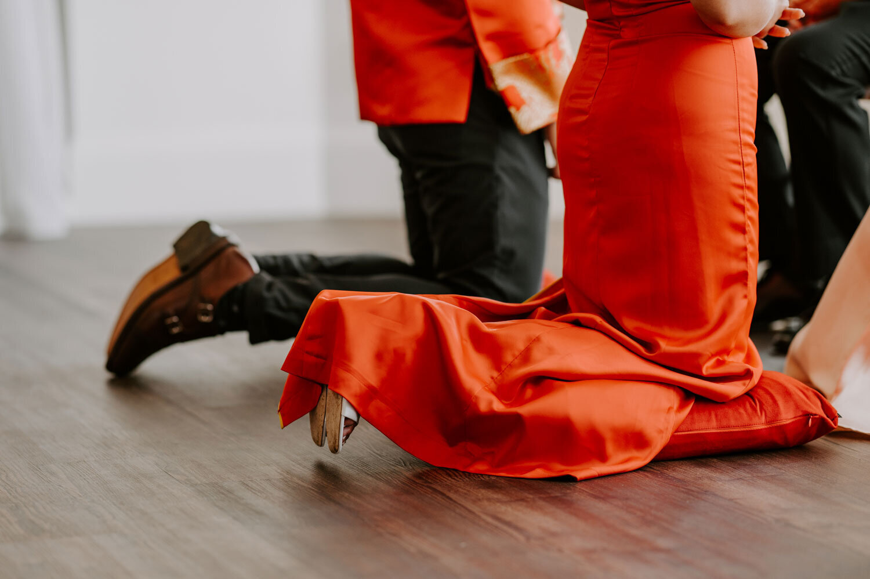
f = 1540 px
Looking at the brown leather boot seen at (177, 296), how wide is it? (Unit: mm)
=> 131mm
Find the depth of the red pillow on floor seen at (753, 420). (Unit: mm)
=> 1867mm
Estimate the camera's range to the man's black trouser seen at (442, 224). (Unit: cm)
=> 219.7cm
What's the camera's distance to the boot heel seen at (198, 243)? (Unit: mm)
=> 2231mm
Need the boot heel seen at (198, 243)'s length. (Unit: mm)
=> 79mm
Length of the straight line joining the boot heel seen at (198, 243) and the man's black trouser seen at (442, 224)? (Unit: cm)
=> 35.6cm
